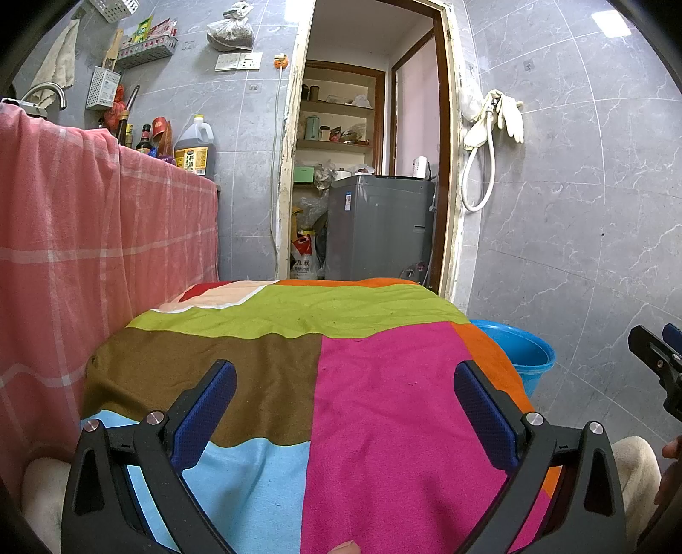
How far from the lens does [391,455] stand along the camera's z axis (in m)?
0.148

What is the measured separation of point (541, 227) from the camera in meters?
0.704

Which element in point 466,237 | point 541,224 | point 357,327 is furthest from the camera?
point 466,237

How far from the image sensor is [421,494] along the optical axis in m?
0.117

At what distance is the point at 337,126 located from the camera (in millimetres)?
1992

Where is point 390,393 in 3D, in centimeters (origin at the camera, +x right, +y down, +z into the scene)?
(4.2, 9.3, 21.5)

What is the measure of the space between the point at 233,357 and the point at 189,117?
0.894 metres

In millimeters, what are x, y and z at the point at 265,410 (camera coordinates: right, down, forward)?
(-59, 95, 179)

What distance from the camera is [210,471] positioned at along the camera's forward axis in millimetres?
117

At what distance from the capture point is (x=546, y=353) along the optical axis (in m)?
0.441

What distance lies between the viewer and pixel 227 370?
0.331ft

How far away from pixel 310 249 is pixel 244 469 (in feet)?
5.682

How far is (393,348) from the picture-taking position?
0.925ft

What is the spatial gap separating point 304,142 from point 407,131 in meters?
0.846

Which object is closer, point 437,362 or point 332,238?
point 437,362

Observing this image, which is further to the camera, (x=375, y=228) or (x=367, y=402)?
(x=375, y=228)

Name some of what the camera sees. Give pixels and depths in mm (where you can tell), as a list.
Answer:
- pink checked cloth [85,235]
- grey washing machine [380,226]: 1340 mm
- patchwork cloth [341,384]: 223 mm

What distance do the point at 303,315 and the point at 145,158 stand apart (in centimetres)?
33.8
